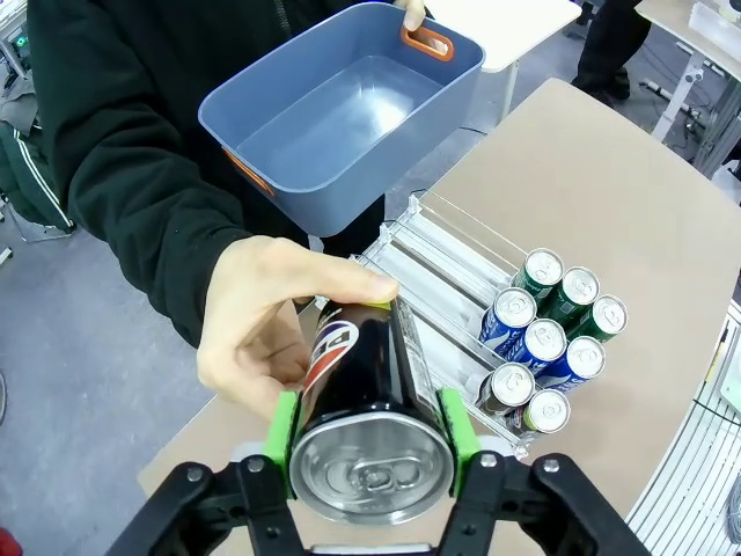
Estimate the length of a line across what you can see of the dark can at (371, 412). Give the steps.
Real size ≈ 4.3 cm
Opposite edges: (299, 412), (440, 412)
Size in the image = 440 − 299 = 141 px
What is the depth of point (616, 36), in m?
1.528
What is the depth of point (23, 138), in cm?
126.8
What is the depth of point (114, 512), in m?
1.266
